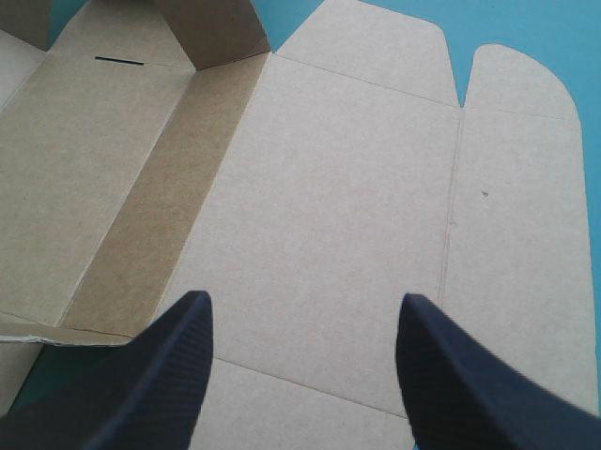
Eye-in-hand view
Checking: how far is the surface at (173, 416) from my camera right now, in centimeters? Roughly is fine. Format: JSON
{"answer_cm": 9}
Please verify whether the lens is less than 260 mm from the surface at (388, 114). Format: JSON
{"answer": false}
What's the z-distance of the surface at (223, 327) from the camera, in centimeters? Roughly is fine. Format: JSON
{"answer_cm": 33}
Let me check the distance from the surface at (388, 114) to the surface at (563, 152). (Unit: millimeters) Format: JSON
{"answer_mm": 150}
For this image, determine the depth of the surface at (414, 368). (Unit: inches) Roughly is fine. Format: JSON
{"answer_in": 4}
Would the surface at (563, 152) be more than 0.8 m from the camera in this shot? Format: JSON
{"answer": false}
